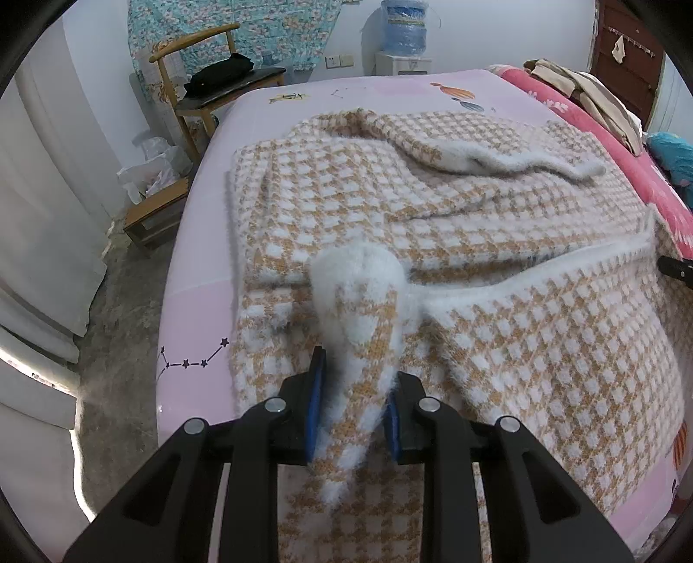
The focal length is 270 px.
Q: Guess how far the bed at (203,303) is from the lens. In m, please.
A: The bed at (203,303) sits about 0.154 m away.
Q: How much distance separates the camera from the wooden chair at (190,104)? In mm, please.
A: I'd say 697 mm.
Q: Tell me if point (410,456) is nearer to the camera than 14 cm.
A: Yes
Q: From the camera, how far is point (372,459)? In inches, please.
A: Point (372,459) sits about 3.6 in away.
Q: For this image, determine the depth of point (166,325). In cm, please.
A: I'd say 15.1 cm.
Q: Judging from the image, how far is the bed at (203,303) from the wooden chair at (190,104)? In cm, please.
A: The distance is about 104.2 cm.
